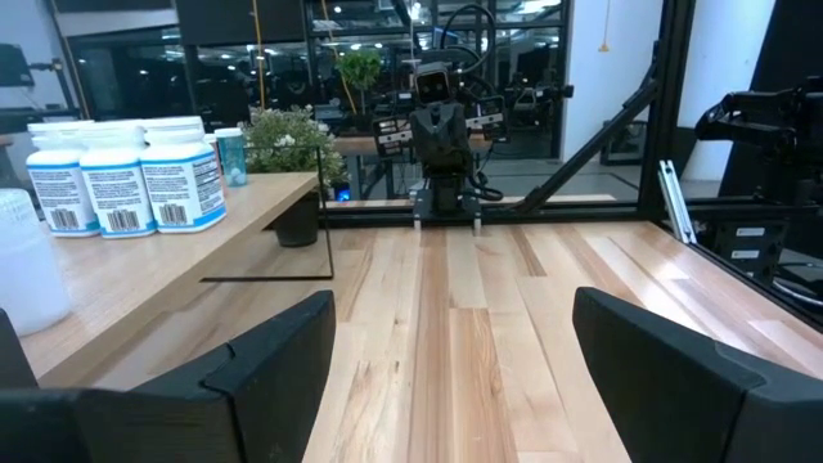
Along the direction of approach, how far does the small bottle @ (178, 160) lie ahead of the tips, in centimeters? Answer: The small bottle @ (178, 160) lies ahead of the gripper tips, along the gripper axis, by 19.6 cm.
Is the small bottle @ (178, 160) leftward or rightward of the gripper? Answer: Measured against the claw, the small bottle @ (178, 160) lies left.
